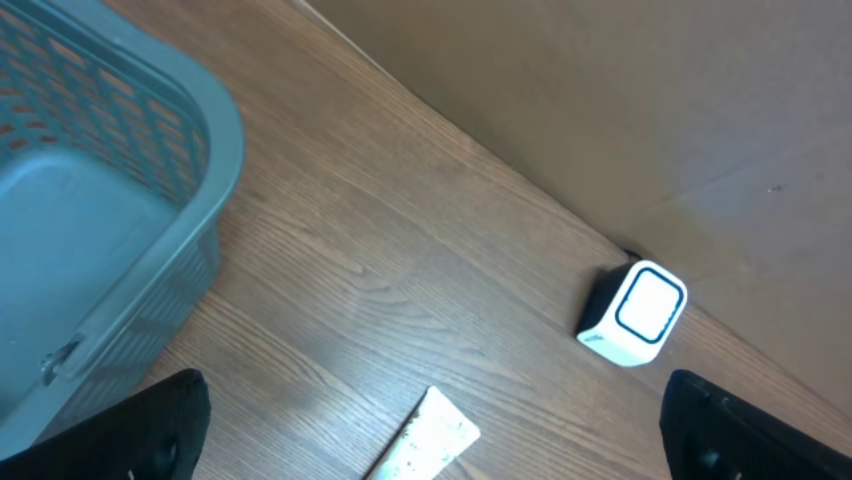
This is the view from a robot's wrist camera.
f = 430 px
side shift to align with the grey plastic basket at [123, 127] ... Left 25 cm
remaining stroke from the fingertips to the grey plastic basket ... 28 cm
